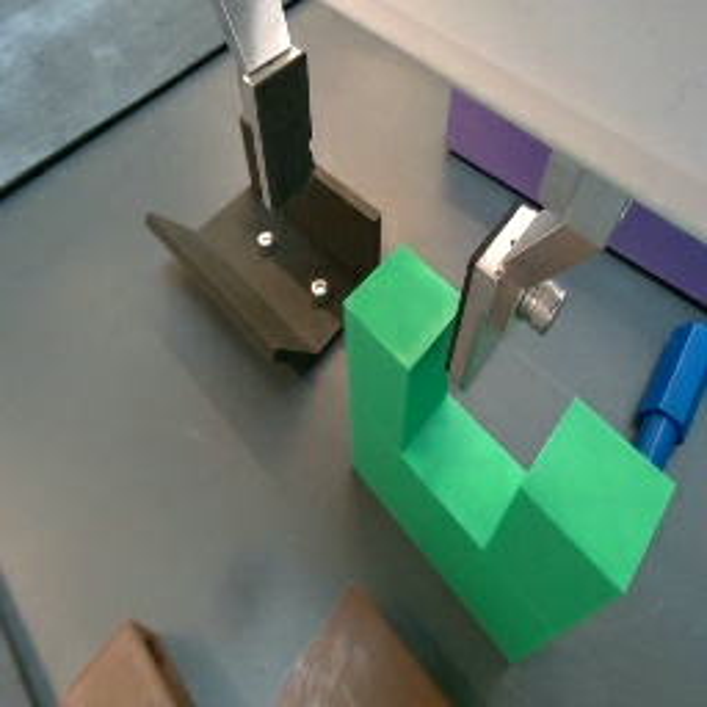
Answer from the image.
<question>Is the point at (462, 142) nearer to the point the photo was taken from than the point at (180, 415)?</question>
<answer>no</answer>
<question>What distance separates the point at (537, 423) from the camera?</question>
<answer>9.2in or so.</answer>
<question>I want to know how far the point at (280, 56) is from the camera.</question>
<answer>About 4.9in.</answer>
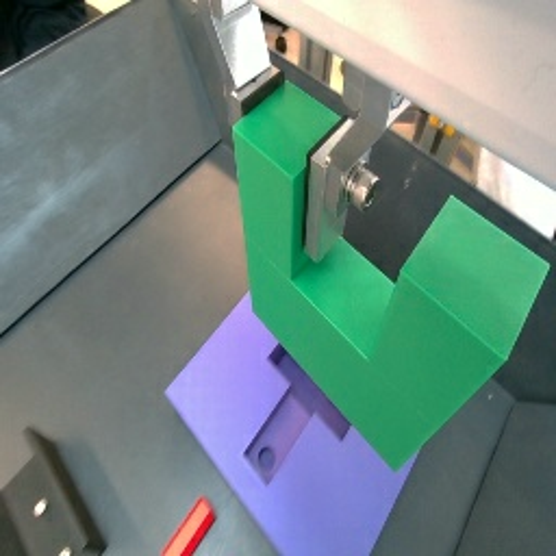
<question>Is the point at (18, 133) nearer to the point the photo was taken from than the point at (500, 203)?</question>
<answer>no</answer>
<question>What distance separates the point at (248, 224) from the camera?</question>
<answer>6.0in or so.</answer>
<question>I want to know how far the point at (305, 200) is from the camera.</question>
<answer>About 5.0in.</answer>
